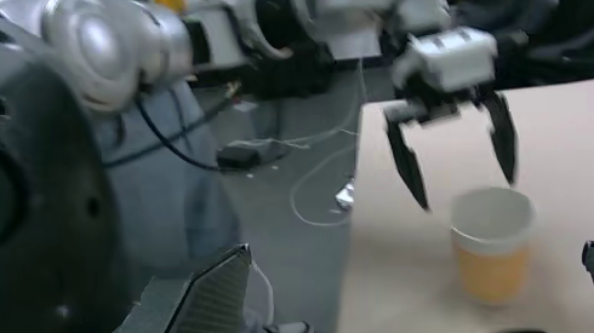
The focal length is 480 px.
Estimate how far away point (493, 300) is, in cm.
40.7
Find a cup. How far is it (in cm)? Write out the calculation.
Location: (492, 219)
Endpoints: (492, 188), (492, 304)
Size in pixels = 304 - 188 = 116 px
Actual size: about 9.9 cm
Distance from the camera = focal length * actual size / size in pixels = 480 * 9.9 / 116 = 41.0 cm
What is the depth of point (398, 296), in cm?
43.1
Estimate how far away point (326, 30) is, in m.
0.394
